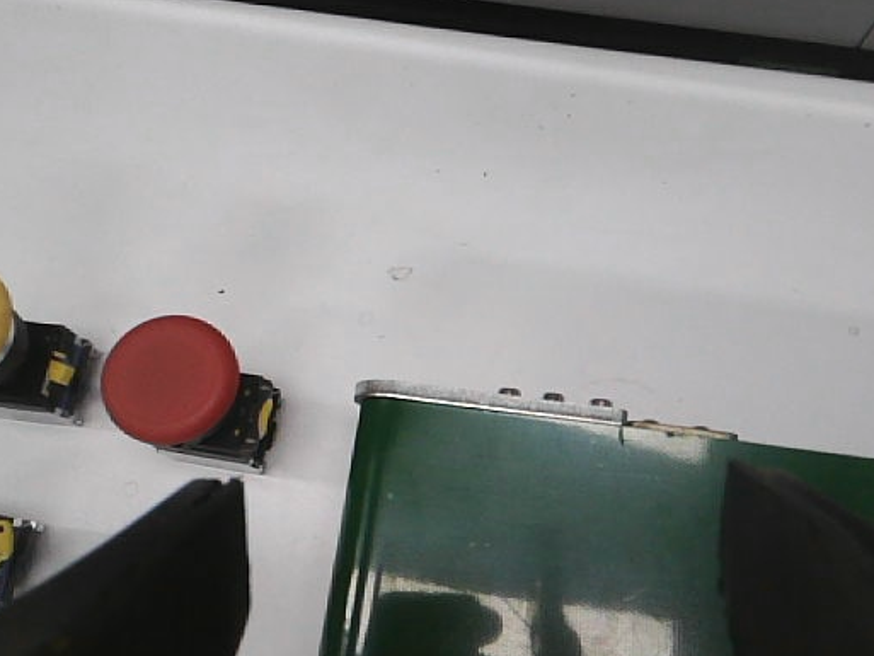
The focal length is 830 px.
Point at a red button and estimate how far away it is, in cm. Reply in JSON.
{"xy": [171, 368], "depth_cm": 24.1}
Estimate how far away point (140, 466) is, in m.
0.31
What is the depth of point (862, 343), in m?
0.33
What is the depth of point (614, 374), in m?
0.33
